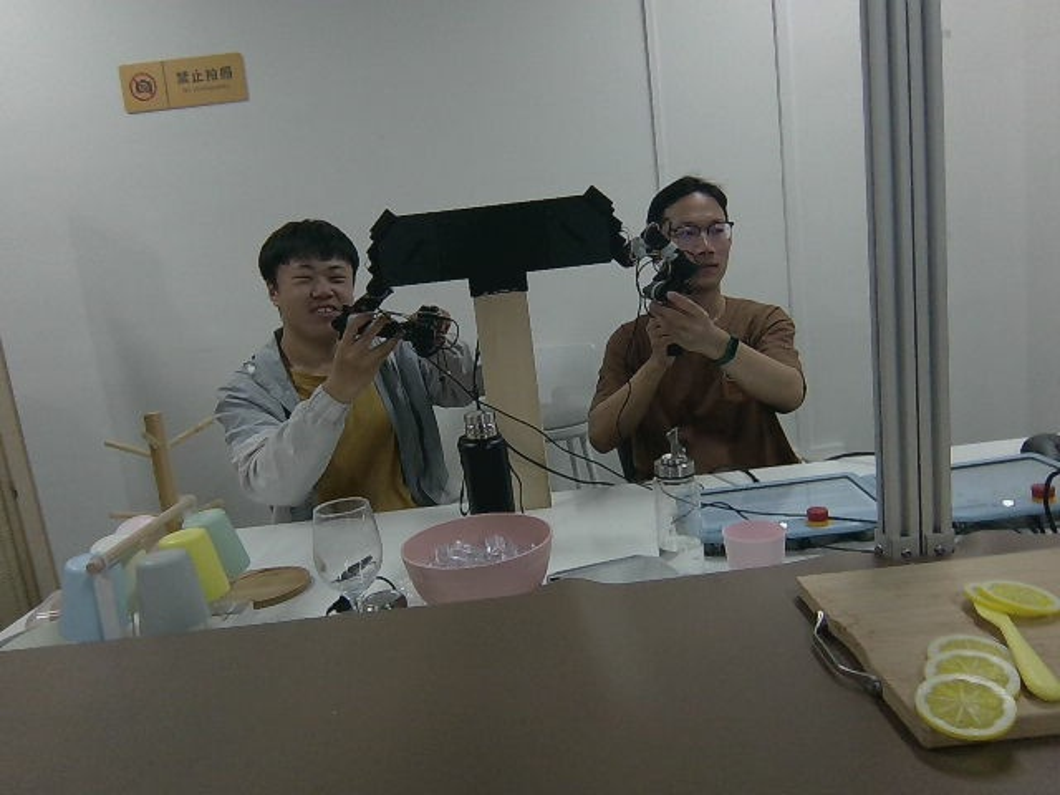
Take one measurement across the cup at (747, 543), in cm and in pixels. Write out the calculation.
Actual size ≈ 6.9 cm
Opposite edges: (725, 546), (784, 540)
Size in the image = √((784 - 725)² + (546 - 540)²) = 59 px
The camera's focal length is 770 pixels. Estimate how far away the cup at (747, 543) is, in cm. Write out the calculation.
Depth = focal length · actual size / size in the image = 770 · 6.9 / 59 = 90.1 cm
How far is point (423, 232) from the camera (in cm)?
131.1
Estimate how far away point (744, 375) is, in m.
1.503
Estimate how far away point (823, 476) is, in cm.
126.2
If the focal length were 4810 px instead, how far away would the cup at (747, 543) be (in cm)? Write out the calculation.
Depth = focal length · actual size / size in the image = 4810 · 6.9 / 59 = 562.5 cm
